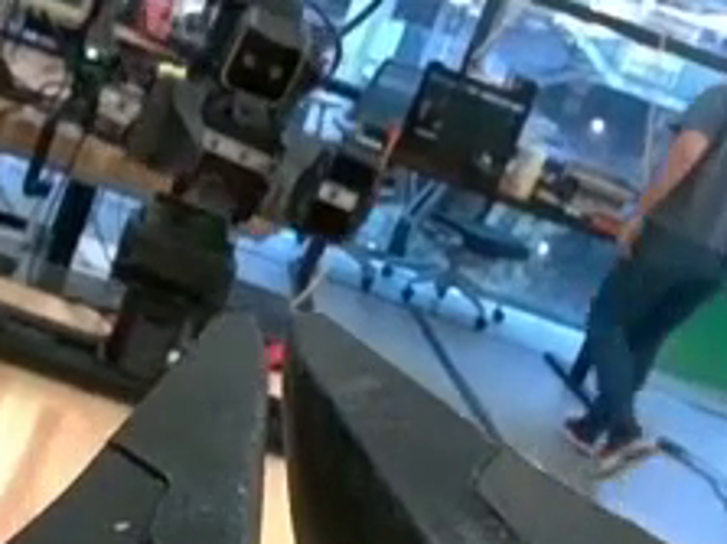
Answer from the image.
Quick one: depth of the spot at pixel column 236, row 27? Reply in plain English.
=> It's roughly 2.2 feet from the lens.
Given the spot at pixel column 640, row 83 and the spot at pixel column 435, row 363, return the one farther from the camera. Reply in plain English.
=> I'd go with the spot at pixel column 640, row 83.
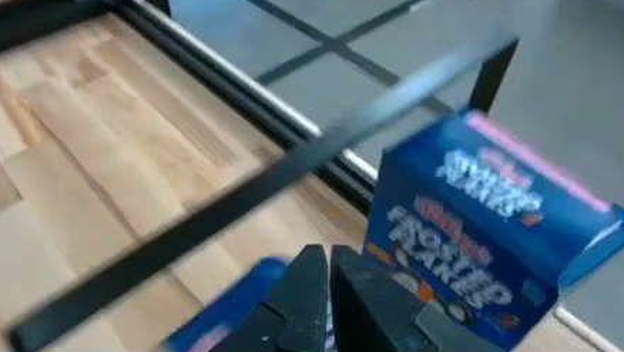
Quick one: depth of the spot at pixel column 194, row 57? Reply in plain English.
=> It's roughly 1.5 feet from the lens.
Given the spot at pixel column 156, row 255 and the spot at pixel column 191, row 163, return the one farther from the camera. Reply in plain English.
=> I'd go with the spot at pixel column 191, row 163.
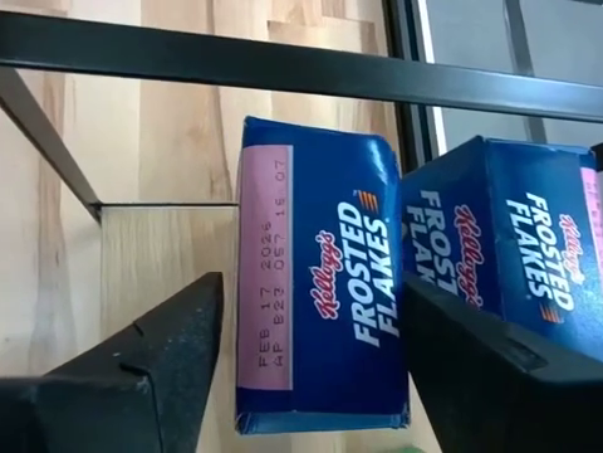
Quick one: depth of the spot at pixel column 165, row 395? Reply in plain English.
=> It's roughly 0.2 feet from the lens.
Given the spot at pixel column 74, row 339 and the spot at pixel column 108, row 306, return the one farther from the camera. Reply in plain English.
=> I'd go with the spot at pixel column 74, row 339.
